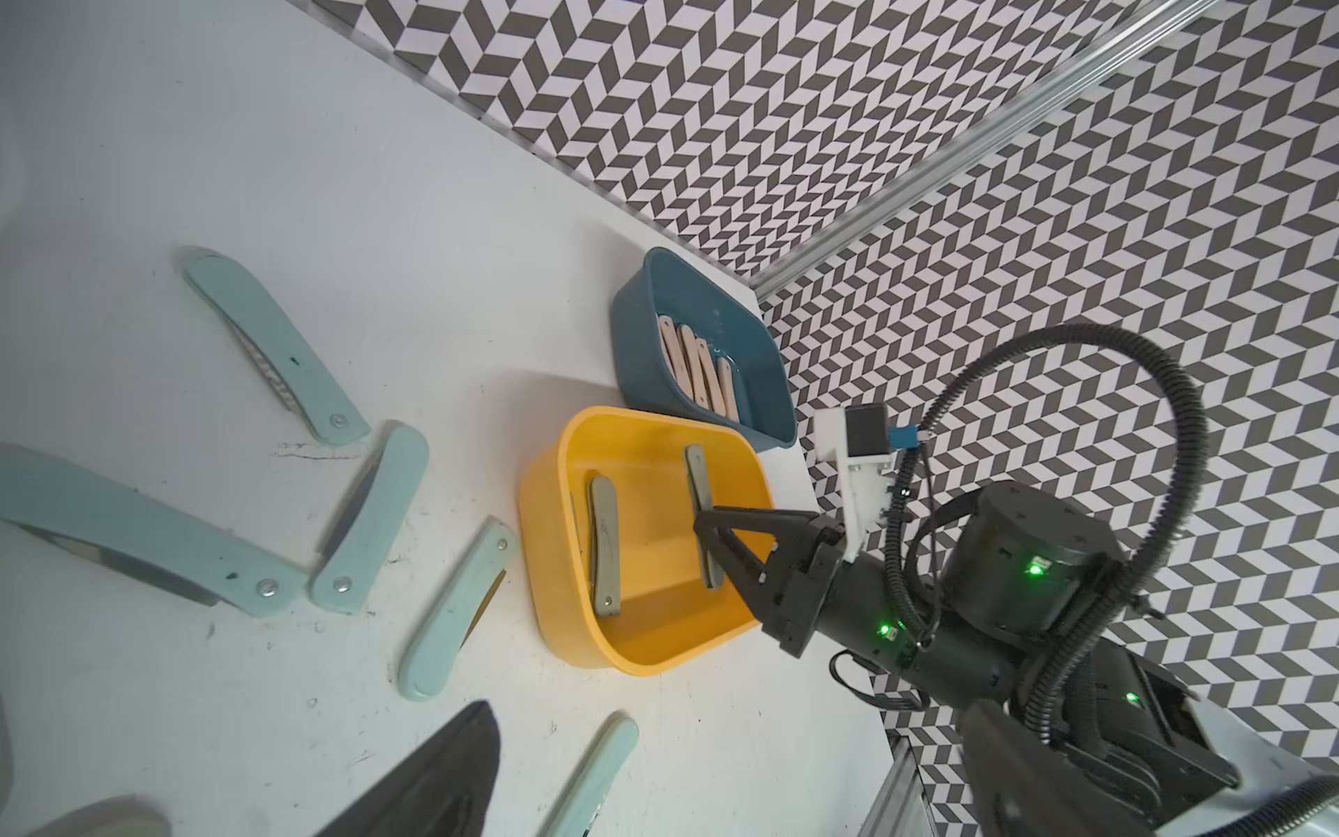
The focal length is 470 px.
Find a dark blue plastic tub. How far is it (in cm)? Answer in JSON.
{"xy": [667, 289], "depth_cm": 51.0}
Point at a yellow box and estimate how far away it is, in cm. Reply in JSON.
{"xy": [676, 620], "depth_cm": 39.5}
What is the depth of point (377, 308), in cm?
28.9
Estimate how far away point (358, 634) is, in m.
0.231
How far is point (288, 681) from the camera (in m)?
0.205
